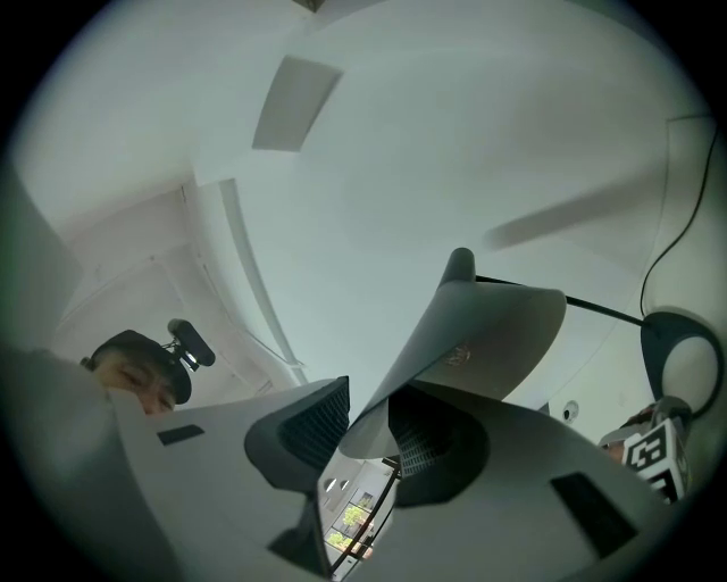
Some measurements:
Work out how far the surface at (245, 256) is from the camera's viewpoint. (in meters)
0.677 m, roughly.
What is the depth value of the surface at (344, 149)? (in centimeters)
That's 29.0 cm.
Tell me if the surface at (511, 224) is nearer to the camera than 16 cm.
no
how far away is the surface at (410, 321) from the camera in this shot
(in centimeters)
The camera is 43.6 cm from the surface at (410, 321).
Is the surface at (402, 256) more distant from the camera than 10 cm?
yes
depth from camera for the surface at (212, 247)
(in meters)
The depth is 0.828 m.
